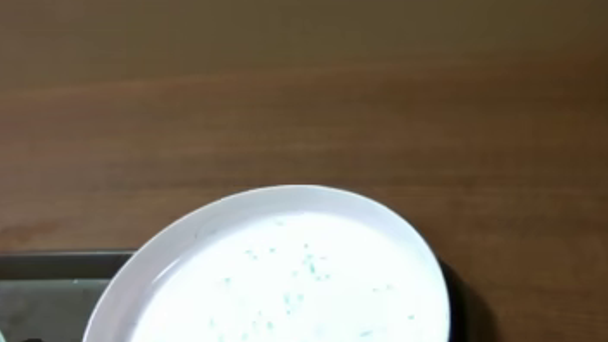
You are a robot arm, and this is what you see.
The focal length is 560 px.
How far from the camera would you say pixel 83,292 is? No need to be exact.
0.36m.
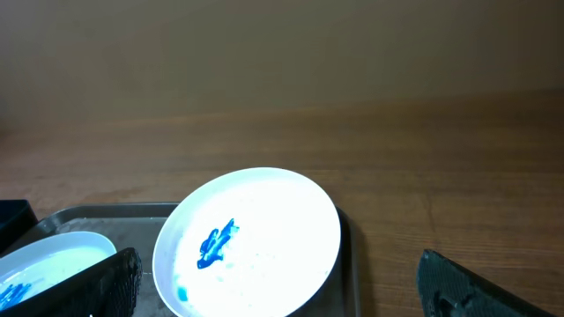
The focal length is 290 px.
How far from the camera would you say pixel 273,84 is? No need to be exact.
0.59m.
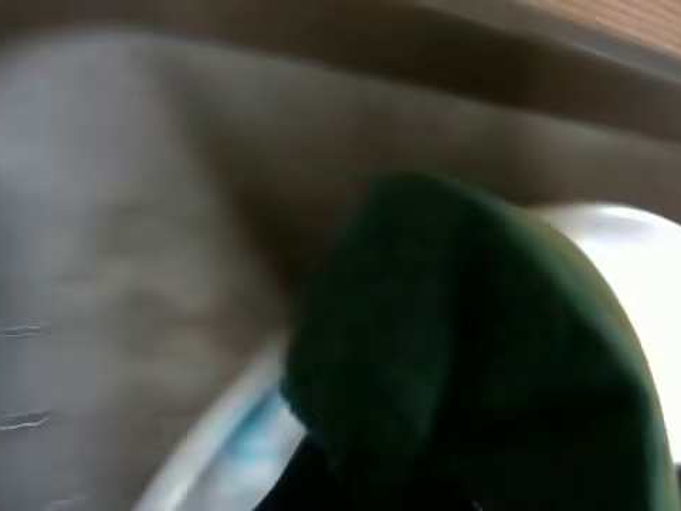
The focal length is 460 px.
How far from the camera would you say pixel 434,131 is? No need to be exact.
0.10m.
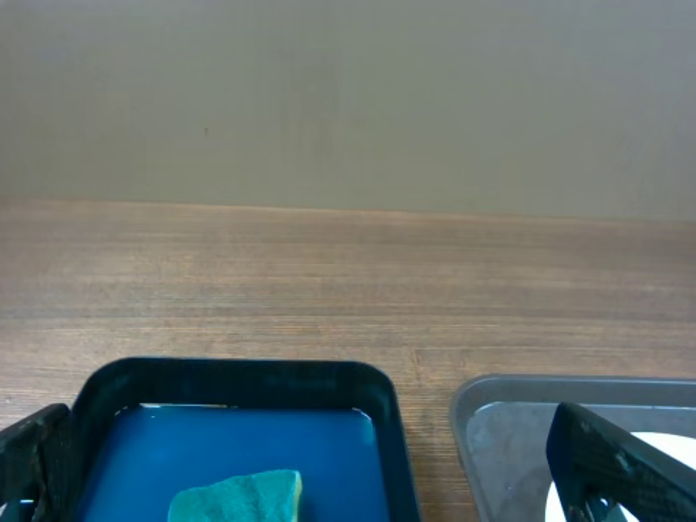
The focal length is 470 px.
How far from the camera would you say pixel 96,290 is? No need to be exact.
0.42m.
